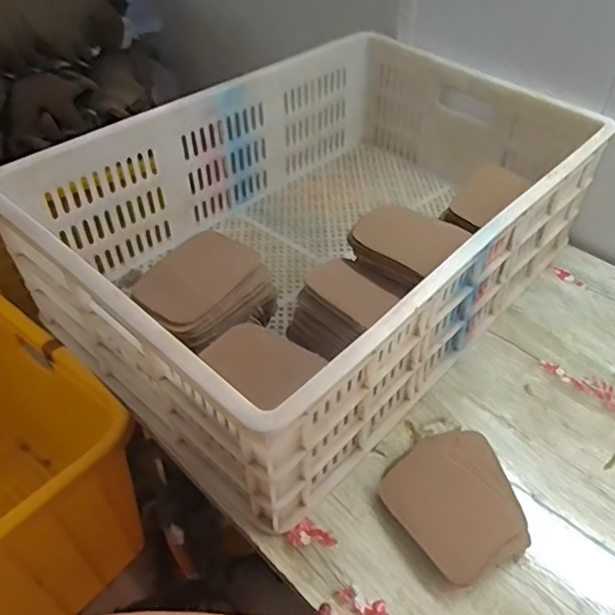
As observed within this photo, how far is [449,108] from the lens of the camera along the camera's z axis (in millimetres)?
872

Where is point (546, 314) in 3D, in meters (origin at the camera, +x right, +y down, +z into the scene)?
(0.306, 0.009, 0.701)

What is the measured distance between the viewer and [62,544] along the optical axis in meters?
0.830

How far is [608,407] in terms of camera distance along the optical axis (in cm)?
60.1

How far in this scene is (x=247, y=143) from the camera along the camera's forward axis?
0.814m

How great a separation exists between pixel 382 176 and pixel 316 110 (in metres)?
0.149

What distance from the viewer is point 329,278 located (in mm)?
596

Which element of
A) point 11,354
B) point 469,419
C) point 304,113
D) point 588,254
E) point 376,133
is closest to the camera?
point 469,419

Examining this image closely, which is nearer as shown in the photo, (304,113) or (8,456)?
(304,113)

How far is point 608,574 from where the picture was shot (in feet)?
1.557

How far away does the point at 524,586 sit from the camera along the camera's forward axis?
0.473 meters

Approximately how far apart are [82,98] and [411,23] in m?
0.753

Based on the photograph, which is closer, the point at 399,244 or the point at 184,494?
the point at 399,244

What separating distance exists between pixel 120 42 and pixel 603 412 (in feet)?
4.457

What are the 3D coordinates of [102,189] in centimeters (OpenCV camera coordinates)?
(-23.5, -13.6, 68.0)

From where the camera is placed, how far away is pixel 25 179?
596mm

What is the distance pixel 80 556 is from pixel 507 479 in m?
0.652

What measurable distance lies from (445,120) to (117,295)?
2.085ft

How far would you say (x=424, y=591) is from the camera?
47.1 centimetres

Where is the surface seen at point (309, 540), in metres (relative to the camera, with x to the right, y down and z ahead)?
(0.003, 0.208, 0.506)

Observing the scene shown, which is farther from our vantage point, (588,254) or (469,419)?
(588,254)

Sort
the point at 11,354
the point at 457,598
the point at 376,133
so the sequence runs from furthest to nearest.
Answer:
the point at 11,354 → the point at 376,133 → the point at 457,598

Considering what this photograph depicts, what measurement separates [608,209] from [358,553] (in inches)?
22.70
